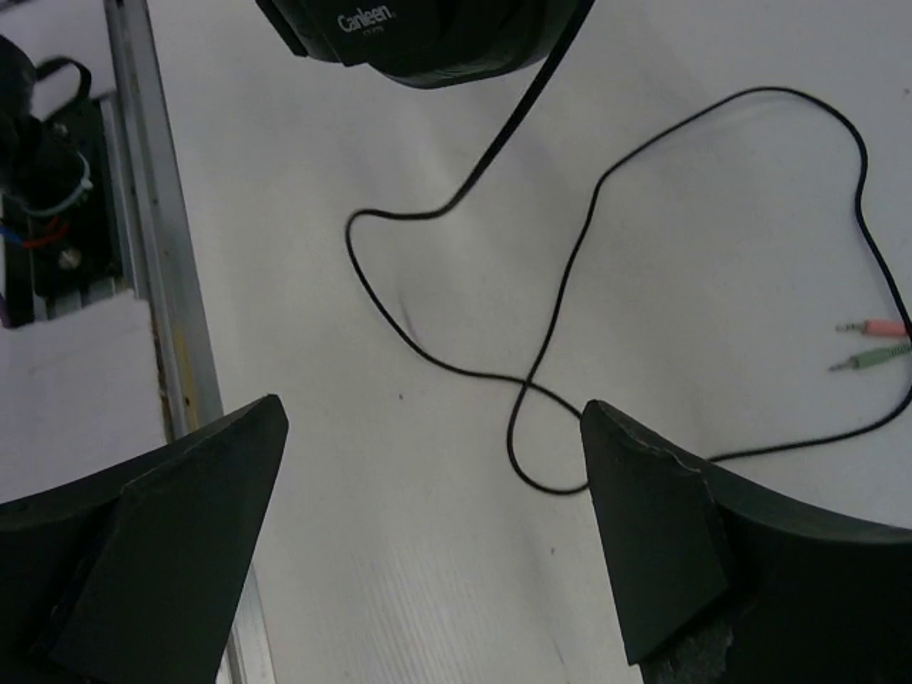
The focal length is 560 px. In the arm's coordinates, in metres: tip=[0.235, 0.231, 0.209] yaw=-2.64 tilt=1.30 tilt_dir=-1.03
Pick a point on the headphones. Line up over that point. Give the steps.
Headphones: pixel (456, 34)
Going straight down, the gripper lands at: (490, 510)
Gap right in the image ≈ 0.010 m, after correcting for the viewing angle (in raw pixels, the point is left of the landing spot)
Gap up in the image ≈ 0.103 m
Image right, in the arm's axes = (cos(yaw), sin(yaw)) = (cos(-2.64), sin(-2.64)) = (-0.877, -0.481)
Image up, in the arm's axes = (-sin(yaw), cos(yaw)) = (0.481, -0.877)
Move = gap right · image right + gap up · image up = 0.010 · (-0.877, -0.481) + 0.103 · (0.481, -0.877) = (0.041, -0.095) m
Target = tip + move = (0.235, 0.231) + (0.041, -0.095) = (0.276, 0.136) m
Length of the move = √(0.041² + (-0.095)²) = 0.103 m
Lined up to begin with (within 0.02 m)? 0.103 ≥ 0.02, so no
